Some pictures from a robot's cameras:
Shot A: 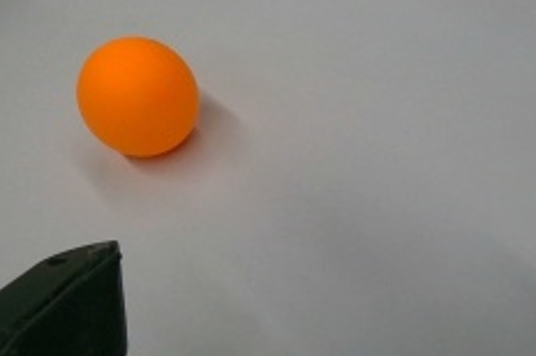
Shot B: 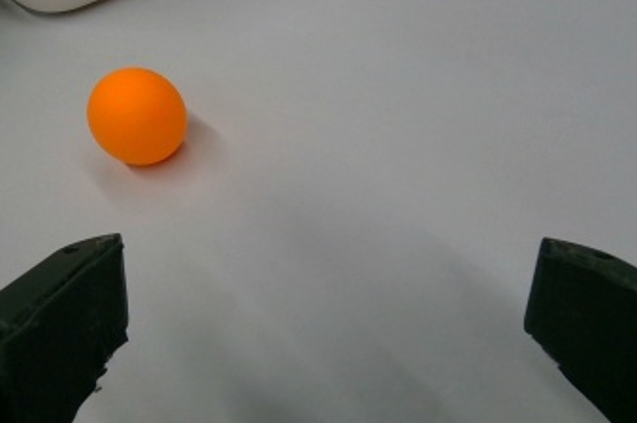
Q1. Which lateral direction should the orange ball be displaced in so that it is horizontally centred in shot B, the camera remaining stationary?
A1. Right.

